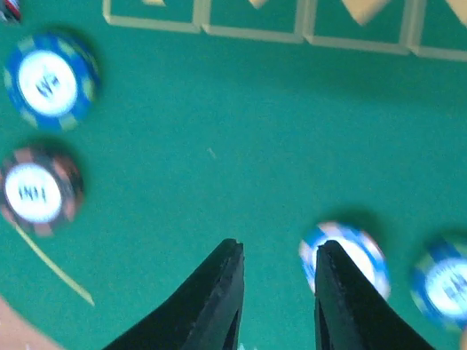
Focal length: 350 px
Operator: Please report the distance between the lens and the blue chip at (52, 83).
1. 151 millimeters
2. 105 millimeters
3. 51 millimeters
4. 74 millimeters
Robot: 1
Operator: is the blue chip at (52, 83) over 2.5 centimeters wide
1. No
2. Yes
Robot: 2
